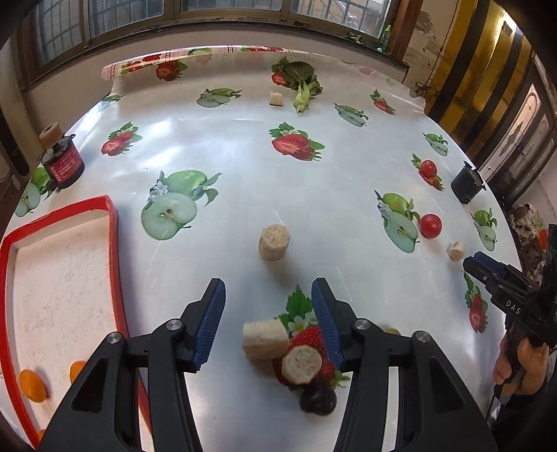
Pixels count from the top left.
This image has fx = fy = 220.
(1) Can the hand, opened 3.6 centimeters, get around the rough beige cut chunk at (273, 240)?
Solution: Yes.
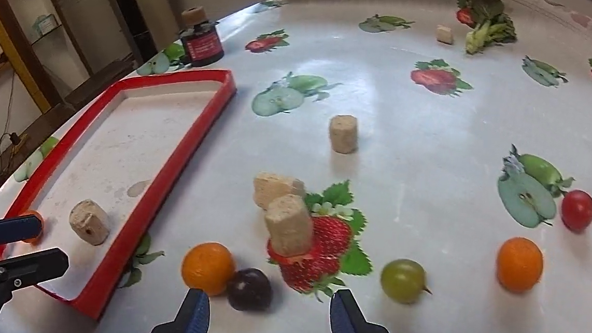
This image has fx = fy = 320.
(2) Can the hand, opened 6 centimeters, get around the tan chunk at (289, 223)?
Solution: Yes.
